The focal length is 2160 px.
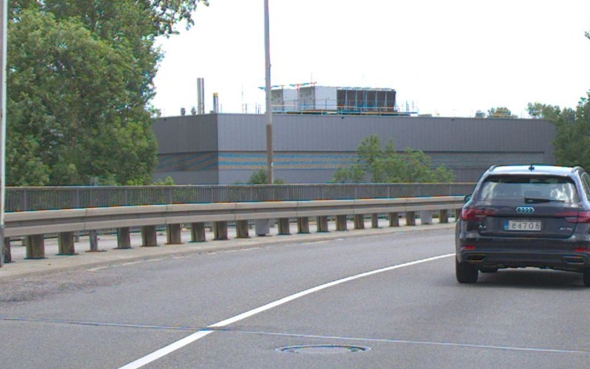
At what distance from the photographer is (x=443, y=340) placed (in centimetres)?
1852

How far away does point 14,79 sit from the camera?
1391cm

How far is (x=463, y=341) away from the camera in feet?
59.8

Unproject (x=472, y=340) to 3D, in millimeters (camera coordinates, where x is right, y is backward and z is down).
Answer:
(1516, -18486, 1322)

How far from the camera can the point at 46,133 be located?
585 inches

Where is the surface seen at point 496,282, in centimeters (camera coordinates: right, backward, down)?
(240, -2582, 116)

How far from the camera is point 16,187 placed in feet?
45.8

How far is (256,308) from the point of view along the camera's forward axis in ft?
71.6

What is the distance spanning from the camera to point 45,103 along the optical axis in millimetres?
14876

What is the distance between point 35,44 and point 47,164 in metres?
0.85

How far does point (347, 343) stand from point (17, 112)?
16.7 ft

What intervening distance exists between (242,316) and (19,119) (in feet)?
23.5

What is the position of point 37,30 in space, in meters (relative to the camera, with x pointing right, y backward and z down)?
(-1.73, -14.65, -1.03)

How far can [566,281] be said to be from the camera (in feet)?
85.7

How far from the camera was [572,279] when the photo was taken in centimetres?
2644
